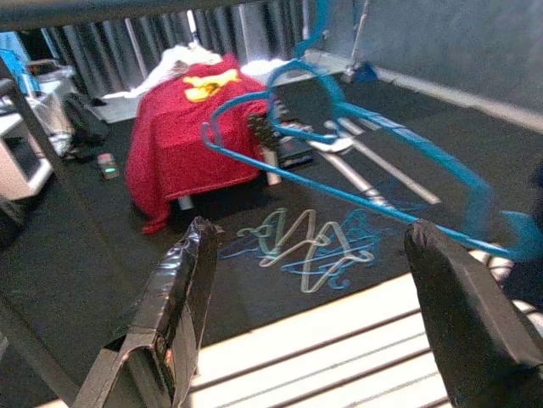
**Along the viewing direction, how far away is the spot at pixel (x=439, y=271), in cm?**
8.1 centimetres

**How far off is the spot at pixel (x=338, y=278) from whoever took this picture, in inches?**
45.0 inches

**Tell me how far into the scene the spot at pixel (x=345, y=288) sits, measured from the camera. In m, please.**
1.107 metres

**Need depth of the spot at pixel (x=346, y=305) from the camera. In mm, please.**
1056 millimetres

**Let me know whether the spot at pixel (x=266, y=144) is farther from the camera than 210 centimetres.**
no

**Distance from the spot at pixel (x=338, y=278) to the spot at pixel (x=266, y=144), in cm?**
54.9 centimetres

